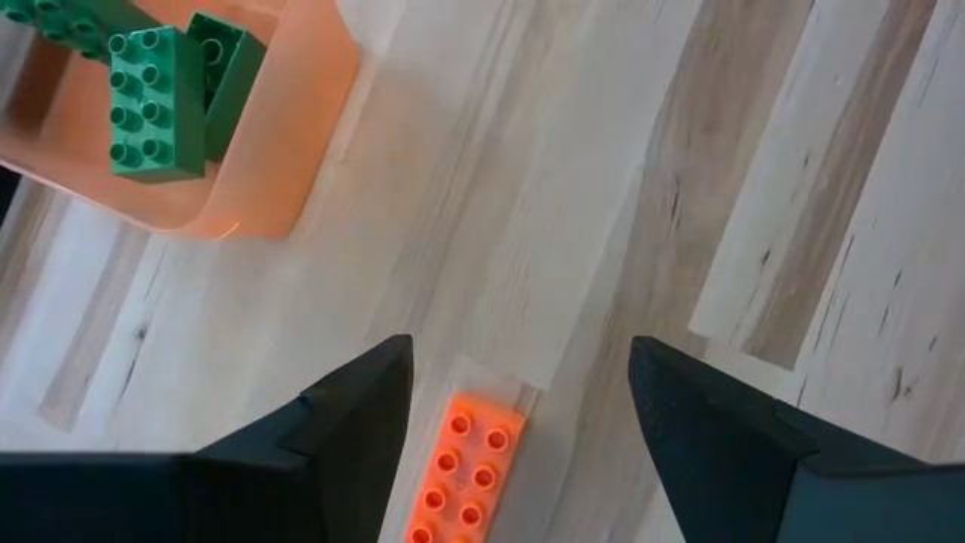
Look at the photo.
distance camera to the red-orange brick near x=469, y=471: 7.9 in.
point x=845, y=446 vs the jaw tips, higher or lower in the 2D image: Lower.
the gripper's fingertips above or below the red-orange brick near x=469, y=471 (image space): Above.
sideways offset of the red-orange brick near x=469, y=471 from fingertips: 0.7 in left.
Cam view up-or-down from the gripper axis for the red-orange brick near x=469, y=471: Down.
